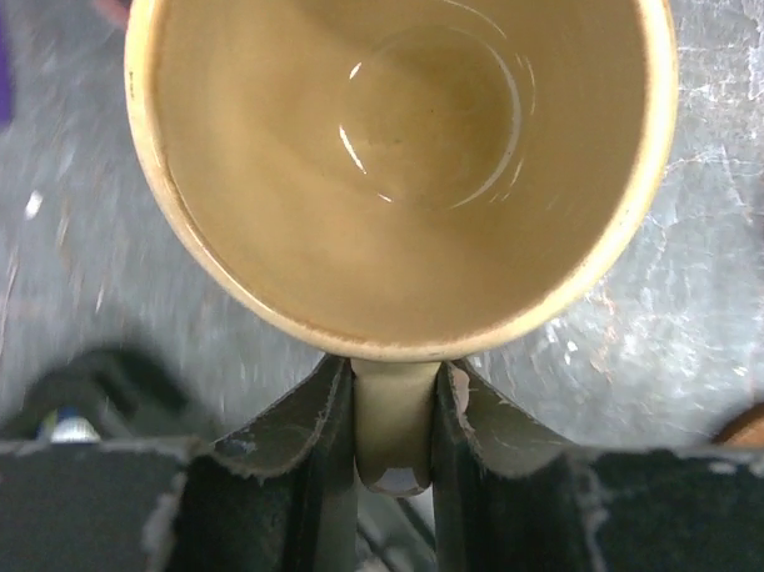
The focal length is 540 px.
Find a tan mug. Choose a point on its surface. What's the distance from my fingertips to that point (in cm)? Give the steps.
Where the fingertips would meet: pixel (395, 341), depth ≈ 14.9 cm
Tan mug: pixel (403, 125), depth ≈ 15.5 cm
Forward = object depth − fingertip depth = 15.5 − 14.9 = 0.6 cm
Right of the fingertips ≈ 0.2 cm
Down from the fingertips ≈ -6.1 cm
Total distance = √(forward² + right² + down²) = √(0.6² + 0.2² + (-6.1)²) = 6.1 cm
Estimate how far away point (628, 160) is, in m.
0.088
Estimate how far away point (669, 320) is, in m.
0.240
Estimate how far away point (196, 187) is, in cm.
10.1
